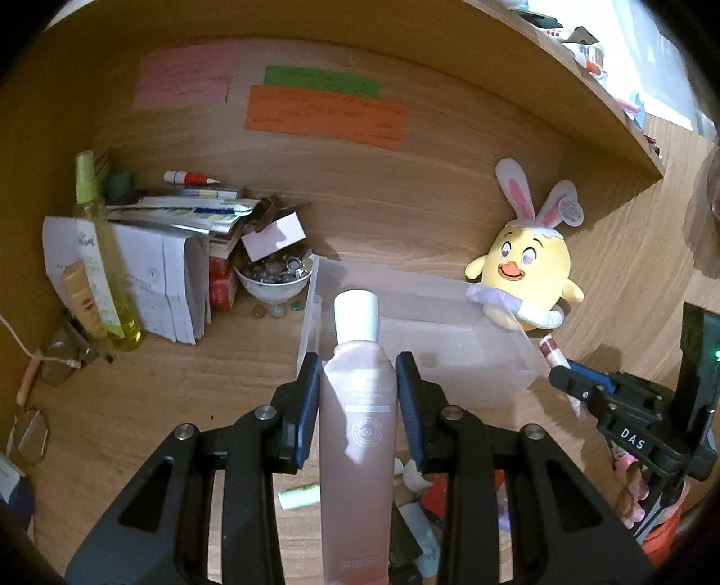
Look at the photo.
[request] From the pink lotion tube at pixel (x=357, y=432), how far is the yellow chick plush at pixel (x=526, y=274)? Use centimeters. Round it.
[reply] about 36 cm
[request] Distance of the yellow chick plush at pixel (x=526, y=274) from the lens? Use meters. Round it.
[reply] about 0.35 m
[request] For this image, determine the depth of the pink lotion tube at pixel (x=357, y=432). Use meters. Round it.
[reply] about 0.10 m
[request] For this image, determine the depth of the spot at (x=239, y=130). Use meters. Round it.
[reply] about 0.29 m
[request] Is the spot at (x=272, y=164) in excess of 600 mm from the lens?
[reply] nope
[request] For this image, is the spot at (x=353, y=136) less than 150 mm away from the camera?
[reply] nope
